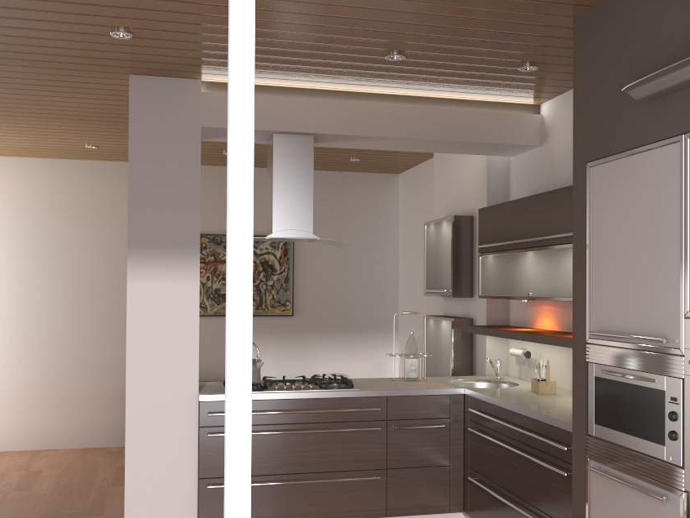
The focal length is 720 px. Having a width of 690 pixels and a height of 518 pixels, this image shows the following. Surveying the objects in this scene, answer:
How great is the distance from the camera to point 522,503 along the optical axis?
3.66m

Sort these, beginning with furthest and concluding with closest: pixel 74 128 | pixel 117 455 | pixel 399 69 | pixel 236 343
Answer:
pixel 117 455
pixel 74 128
pixel 399 69
pixel 236 343

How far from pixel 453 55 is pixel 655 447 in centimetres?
213

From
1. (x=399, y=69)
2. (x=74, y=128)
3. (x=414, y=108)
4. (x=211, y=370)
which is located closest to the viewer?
(x=399, y=69)

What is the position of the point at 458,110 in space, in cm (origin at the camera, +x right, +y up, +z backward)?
(71, 92, -454)

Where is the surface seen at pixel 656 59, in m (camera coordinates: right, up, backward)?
(1.14, 0.72, -2.67)

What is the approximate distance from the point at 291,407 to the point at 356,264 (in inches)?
133

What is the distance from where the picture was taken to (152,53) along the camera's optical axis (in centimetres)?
371

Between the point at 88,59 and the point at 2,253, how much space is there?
345 centimetres

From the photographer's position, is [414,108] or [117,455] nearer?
[414,108]

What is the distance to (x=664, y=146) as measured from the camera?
263cm

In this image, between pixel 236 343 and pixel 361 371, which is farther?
pixel 361 371

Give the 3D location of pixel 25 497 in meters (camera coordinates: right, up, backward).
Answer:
(-2.28, -1.70, -5.10)

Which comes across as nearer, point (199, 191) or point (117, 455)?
point (199, 191)

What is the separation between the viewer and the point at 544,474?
11.3ft

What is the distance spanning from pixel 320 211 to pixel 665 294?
4.95 meters

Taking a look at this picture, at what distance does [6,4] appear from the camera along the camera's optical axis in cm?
308

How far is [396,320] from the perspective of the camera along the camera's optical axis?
24.5 feet

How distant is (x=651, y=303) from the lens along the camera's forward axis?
8.78 feet

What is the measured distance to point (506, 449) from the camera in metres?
3.83

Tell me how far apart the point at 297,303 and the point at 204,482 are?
333 centimetres

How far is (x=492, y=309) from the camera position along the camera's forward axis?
5087 mm

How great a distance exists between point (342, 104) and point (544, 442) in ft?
7.36
